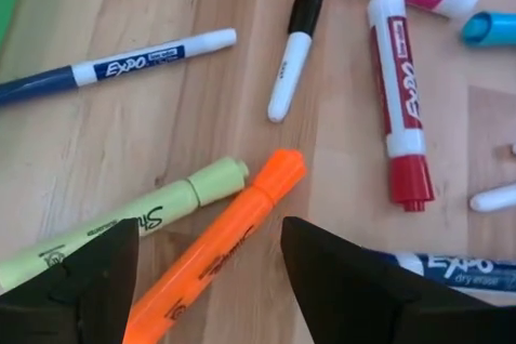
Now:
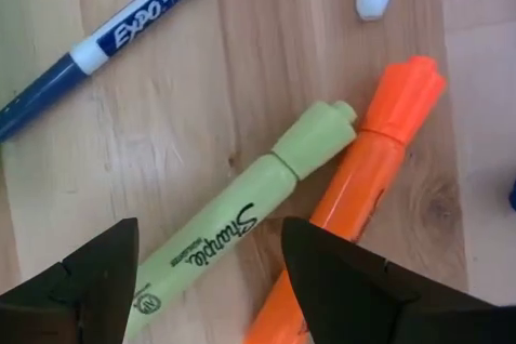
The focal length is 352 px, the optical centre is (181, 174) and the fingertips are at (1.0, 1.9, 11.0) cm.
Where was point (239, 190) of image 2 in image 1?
[156, 198]
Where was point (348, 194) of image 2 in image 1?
[229, 222]
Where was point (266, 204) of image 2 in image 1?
[171, 213]
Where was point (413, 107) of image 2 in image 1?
[284, 179]
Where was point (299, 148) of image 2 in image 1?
[206, 182]
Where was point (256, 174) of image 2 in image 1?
[171, 191]
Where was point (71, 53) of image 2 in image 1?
[72, 66]
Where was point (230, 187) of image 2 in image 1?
[150, 194]
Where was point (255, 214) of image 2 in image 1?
[162, 216]
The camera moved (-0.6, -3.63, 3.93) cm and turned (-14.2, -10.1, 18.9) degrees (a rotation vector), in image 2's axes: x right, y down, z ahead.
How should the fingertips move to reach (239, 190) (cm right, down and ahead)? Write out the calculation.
In image 1: (156, 198)
Lens distortion: small
With the camera's turn undone = (156, 198) rotated by (14.2, 10.1, -18.9) degrees = (212, 108)
Shift in y = 108 - 190 = -82 px
Pixels from centre = 108 - 174 = -66 px
Depth = (focal length * move down - pixels from centre * move ahead) / shift = (352 * (-3.63) - (-66) * 3.93) / (-82) = (-1277.76 - (-259.38)) / (-82) = -1018.38 / (-82) = 12.4 cm
Right of the camera = (x - centre x) * depth / focal length = (239 - 181) * 12.4 / 352 = 2.0 cm
Down from the camera = (y - centre y) * depth / focal length = (190 - 174) * 12.4 / 352 = 0.6 cm
Offset = (right, down, depth) - fingertips = (2.0, 0.6, 12.4) - (1.0, 1.9, 11.0) = (1.0, -1.3, 1.4) cm
Would closing now pinch that exact spot? no
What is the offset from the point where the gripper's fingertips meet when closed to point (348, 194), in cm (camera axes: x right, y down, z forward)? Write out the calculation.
In image 1: (229, 222)
Lens distortion: small
With the camera's turn undone = (229, 222) rotated by (14.2, 10.1, -18.9) degrees = (293, 106)
Shift in y = 106 - 194 = -88 px
Pixels from centre = 106 - 174 = -68 px
Depth = (focal length * move down - pixels from centre * move ahead) / shift = (352 * (-3.63) - (-68) * 3.93) / (-88) = (-1277.76 - (-267.24)) / (-88) = -1010.52 / (-88) = 11.5 cm
Right of the camera = (x - centre x) * depth / focal length = (348 - 181) * 11.5 / 352 = 5.5 cm
Down from the camera = (y - centre y) * depth / focal length = (194 - 174) * 11.5 / 352 = 0.7 cm
Offset = (right, down, depth) - fingertips = (5.5, 0.7, 11.5) - (1.0, 1.9, 11.0) = (4.5, -1.2, 0.5) cm
Would closing now pinch that exact spot? maybe
